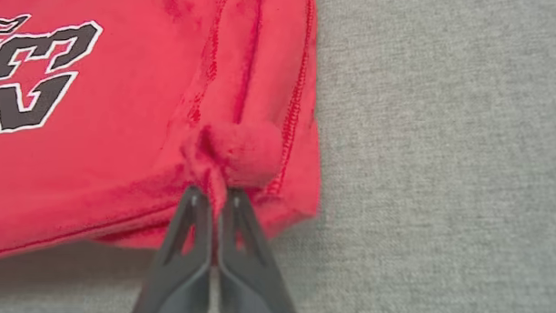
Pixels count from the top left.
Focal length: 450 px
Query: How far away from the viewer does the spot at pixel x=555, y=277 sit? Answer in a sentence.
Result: The distance between the camera and the spot at pixel x=555, y=277 comes out to 13.8 cm.
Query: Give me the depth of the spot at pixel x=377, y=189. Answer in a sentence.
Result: Along the camera's viewing axis, the spot at pixel x=377, y=189 is 16.2 cm out.
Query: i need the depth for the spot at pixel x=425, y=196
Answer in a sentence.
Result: The camera sees the spot at pixel x=425, y=196 at a depth of 15.8 cm.
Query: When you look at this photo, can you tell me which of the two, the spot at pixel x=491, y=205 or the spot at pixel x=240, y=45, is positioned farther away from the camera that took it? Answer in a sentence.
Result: From the camera's viewpoint, the farther of the spot at pixel x=491, y=205 and the spot at pixel x=240, y=45 is the spot at pixel x=240, y=45.
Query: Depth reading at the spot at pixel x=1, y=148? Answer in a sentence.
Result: Relative to the camera, the spot at pixel x=1, y=148 sits at a depth of 20.1 cm.
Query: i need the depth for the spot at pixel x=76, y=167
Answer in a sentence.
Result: The photo places the spot at pixel x=76, y=167 at a depth of 18.3 cm.
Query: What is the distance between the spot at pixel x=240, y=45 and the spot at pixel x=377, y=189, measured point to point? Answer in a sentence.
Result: A string stretched from the spot at pixel x=240, y=45 to the spot at pixel x=377, y=189 would measure 7.8 cm.
